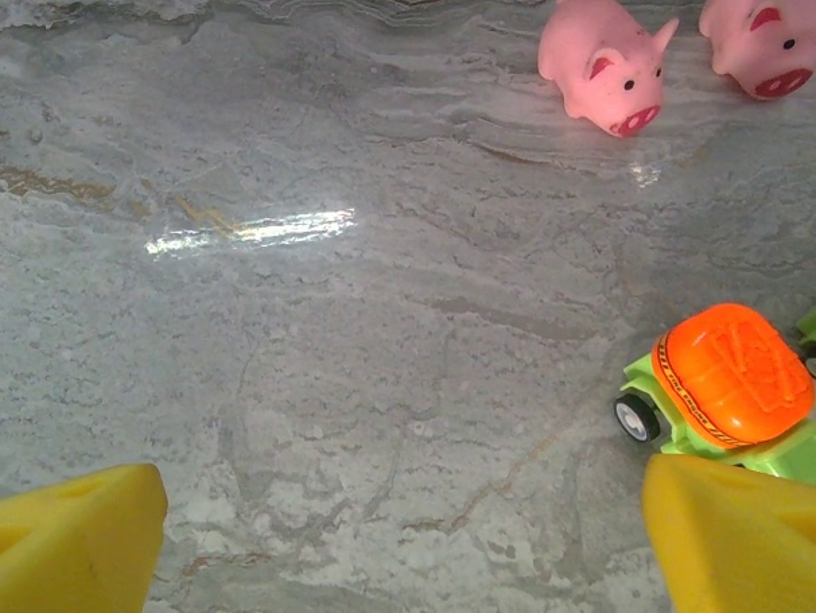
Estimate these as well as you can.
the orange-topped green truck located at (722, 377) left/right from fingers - Right by 68 mm
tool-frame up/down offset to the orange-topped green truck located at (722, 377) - Up by 7 mm
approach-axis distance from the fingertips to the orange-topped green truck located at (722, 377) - 24 mm
